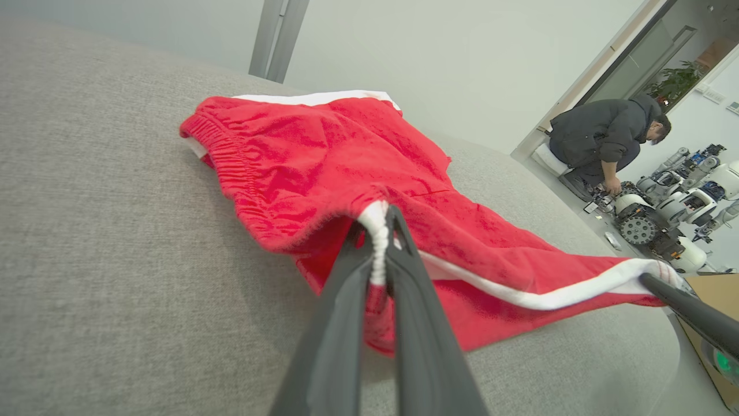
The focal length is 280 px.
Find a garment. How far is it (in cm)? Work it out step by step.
Position in the image: (596, 130)
Edge pixels: (601, 101), (610, 162)
Apparent size = sqrt((610 - 601)^2 + (162 - 101)^2) = 62 px
True size ≈ 44.6 cm
Depth = focal length * true size / apparent size = 280 * 44.6 / 62 = 201.4 cm
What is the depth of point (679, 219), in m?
1.81
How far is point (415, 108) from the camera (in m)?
0.84
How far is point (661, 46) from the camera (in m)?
3.54
